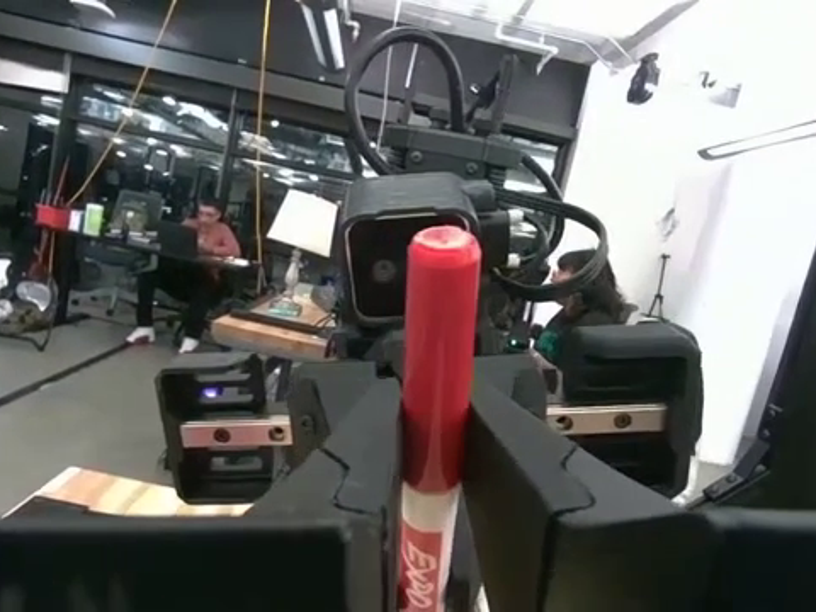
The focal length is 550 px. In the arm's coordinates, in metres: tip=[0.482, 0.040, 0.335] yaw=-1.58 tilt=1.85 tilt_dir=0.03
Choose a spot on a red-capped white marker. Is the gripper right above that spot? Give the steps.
Red-capped white marker: pixel (442, 323)
Spot straight below the gripper: (405, 567)
Error right in the image ≈ -0.005 m (as if seen from straight overhead; perspective puts the point's pixel right of the landing spot)
Error up in the image ≈ -0.027 m (as if seen from straight overhead; perspective puts the point's pixel above the landing spot)
Image right, in the arm's axes = (cos(yaw), sin(yaw)) = (cos(-1.58), sin(-1.58)) = (-0.009, -1.000)
Image up, in the arm's axes = (-sin(yaw), cos(yaw)) = (1.000, -0.009)
Move = error right · image right + error up · image up = -0.005 · (-0.009, -1.000) + (-0.027) · (1.000, -0.009) = (-0.027, 0.005) m
Target = tip + move = (0.482, 0.040) + (-0.027, 0.005) = (0.455, 0.045) m
Length of the move = √((-0.027)² + 0.005²) = 0.027 m
Lined up (within 0.02 m)? 0.027 ≥ 0.02, so no
